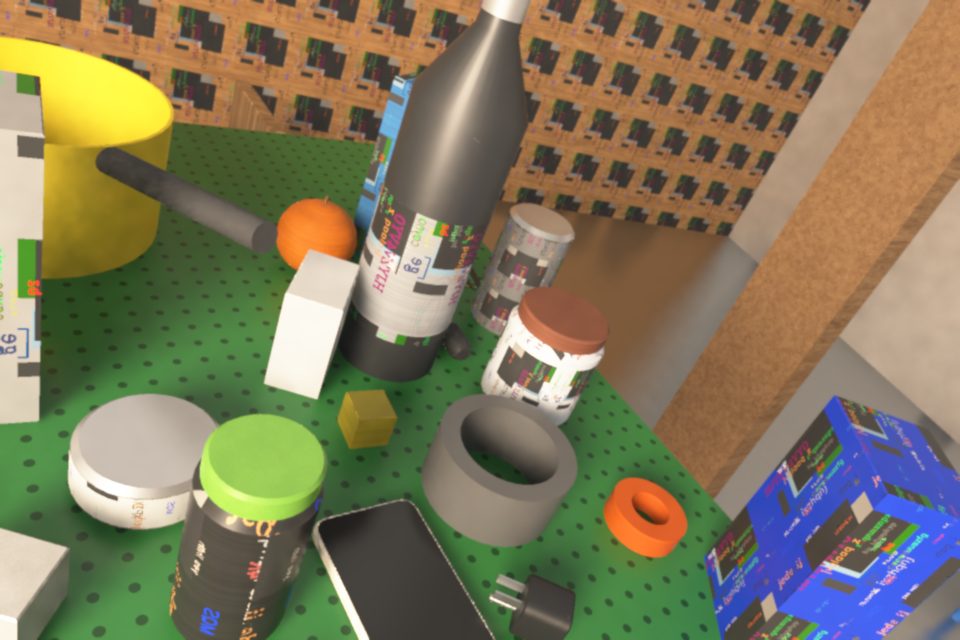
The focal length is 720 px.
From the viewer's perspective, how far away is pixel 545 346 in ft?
1.88

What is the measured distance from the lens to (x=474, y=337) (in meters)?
0.70

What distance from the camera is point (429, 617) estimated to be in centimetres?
42.7

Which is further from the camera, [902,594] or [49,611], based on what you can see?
[902,594]

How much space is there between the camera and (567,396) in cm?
59.6

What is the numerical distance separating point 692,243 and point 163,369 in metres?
3.50

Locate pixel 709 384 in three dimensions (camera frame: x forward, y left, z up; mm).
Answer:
(1710, -547, -154)

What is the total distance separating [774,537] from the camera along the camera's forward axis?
0.48 metres

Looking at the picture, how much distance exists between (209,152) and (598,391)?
515 millimetres

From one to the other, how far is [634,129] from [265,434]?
324.3 centimetres

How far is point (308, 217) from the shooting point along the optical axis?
2.132 ft

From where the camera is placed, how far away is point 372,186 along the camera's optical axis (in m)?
0.71

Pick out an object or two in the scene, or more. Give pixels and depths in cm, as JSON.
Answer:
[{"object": "plug", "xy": [537, 608], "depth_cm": 43.1}]

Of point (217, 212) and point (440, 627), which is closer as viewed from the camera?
point (440, 627)

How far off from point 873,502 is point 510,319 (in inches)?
11.60

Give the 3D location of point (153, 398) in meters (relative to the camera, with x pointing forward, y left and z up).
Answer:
(0.455, 0.207, -0.050)

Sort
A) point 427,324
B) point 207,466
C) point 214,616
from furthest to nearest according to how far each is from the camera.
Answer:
1. point 427,324
2. point 214,616
3. point 207,466

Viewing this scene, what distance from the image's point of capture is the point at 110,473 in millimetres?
400
